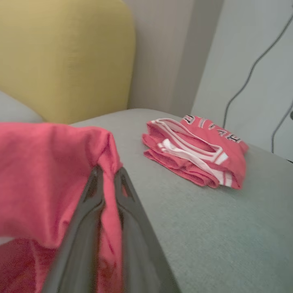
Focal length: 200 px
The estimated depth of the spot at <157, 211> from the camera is 26.0 cm.
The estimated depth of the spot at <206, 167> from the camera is 34.3 cm.
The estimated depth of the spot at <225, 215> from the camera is 29.2 cm.
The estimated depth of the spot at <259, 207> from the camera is 32.7 cm.
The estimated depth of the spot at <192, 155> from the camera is 35.3 cm.
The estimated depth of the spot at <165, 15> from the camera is 65.7 cm.
